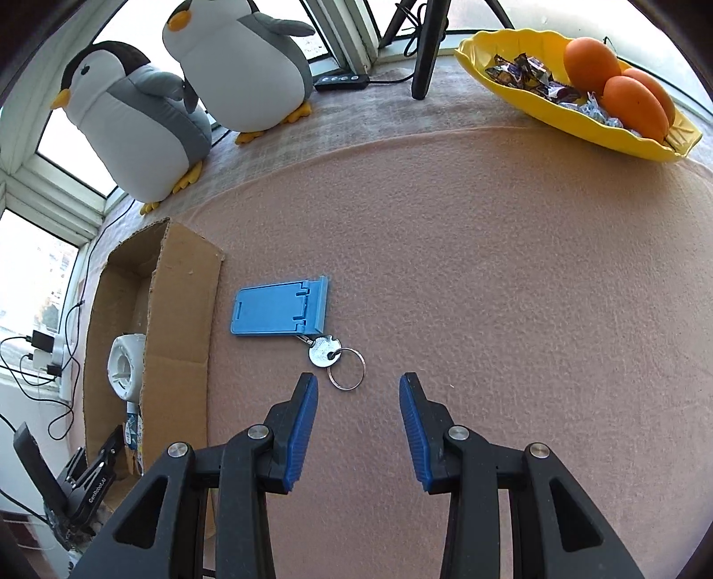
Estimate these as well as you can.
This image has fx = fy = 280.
> What's the 3D distance the cardboard box located at 178,311 to the key located at 325,351? Tell me briefly.
Somewhere around 10.8 centimeters.
> Can you estimate how far the point at 359,169 is from the blue phone stand located at 276,309? Tell me briefly.
Best guess: 12.5 centimeters.
> I want to know how far the key located at 325,351 is from the camera. Answer in a sentence.
The key located at 325,351 sits about 16.4 centimeters away.
> Compared with the point at 186,239, is the point at 432,479 closer to the camera?
yes
> Give the 3D distance separating the point at 432,479 and the point at 186,239. Answer in a sentence.
It's about 21.0 centimeters.
> Tell me the distance from the viewpoint to the cardboard box located at 178,311. Tell me briefly.
About 16.3 centimeters from the camera.
> Which has more distance from the camera: the point at 398,149 or the point at 442,303? Answer in a sentence.
The point at 398,149 is further away.
> Estimate the camera's range to the blue phone stand located at 276,309. Tell me briefly.
Close to 18.0 centimeters.
